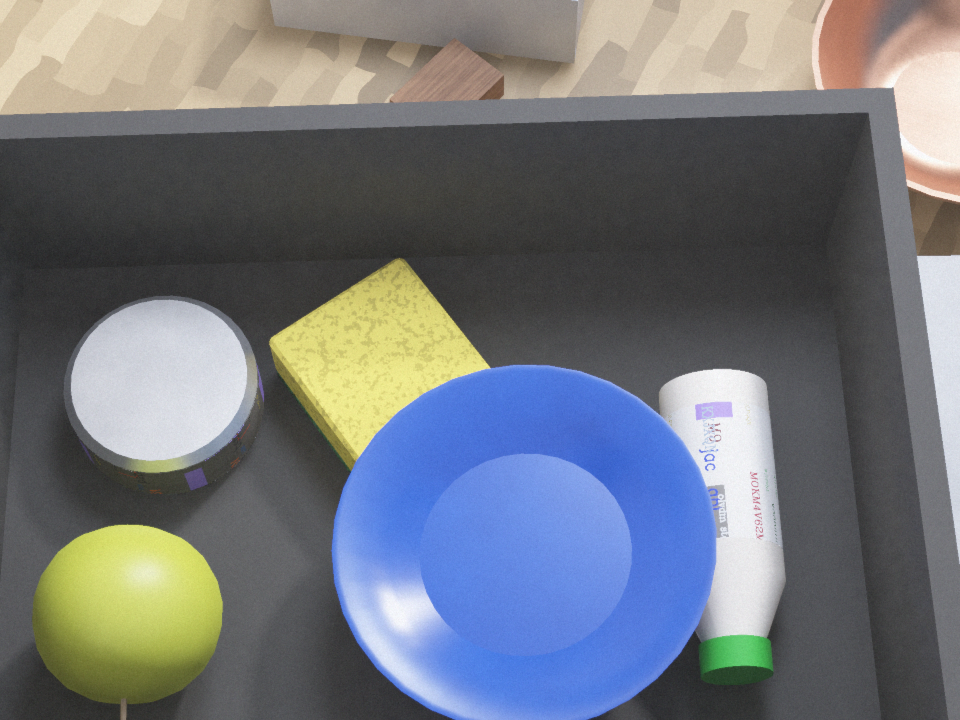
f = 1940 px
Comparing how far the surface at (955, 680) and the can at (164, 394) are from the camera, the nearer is the surface at (955, 680).
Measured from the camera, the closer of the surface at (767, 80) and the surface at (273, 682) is the surface at (273, 682).
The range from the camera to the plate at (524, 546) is 80 cm.
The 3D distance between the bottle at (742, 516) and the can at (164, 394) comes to 25 cm.
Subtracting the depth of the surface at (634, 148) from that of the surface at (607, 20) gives 14 cm.
